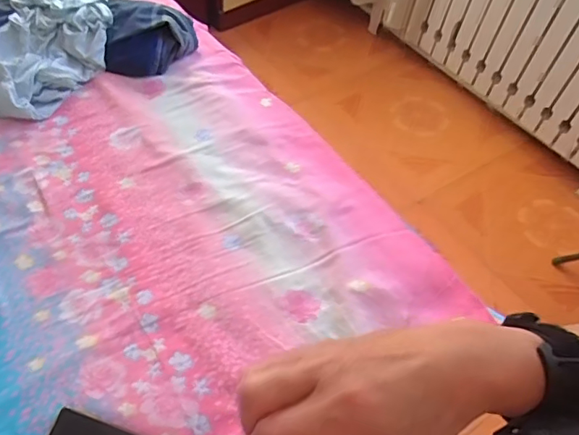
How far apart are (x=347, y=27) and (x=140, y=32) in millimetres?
1281

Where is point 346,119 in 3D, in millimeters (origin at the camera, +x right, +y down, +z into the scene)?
(195, -348, 1851)

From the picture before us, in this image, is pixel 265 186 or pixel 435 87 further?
pixel 435 87

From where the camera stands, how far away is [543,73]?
1.665 metres

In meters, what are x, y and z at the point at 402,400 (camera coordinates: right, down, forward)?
(0.054, 0.088, 0.248)

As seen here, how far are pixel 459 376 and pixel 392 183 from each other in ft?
5.153

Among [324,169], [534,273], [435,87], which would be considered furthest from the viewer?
[435,87]

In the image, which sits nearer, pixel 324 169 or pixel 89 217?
pixel 89 217

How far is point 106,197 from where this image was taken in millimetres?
946

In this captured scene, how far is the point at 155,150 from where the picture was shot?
41.06 inches

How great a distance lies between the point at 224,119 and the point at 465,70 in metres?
1.143

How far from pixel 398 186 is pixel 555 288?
0.556 m

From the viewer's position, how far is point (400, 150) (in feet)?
5.858

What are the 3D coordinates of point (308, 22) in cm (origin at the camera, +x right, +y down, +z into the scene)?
(7.3, -82.5, 220.6)

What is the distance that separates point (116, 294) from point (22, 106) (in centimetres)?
53.8

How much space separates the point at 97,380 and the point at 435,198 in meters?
1.212

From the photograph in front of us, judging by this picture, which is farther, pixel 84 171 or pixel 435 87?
pixel 435 87

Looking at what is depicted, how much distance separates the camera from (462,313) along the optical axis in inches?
35.02

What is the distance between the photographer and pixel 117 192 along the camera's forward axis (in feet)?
3.100

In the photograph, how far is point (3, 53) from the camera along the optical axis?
113.4cm

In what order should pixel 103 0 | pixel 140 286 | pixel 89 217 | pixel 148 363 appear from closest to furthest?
pixel 148 363 → pixel 140 286 → pixel 89 217 → pixel 103 0

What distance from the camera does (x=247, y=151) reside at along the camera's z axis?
1.058m

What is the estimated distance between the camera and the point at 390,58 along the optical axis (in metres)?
2.255
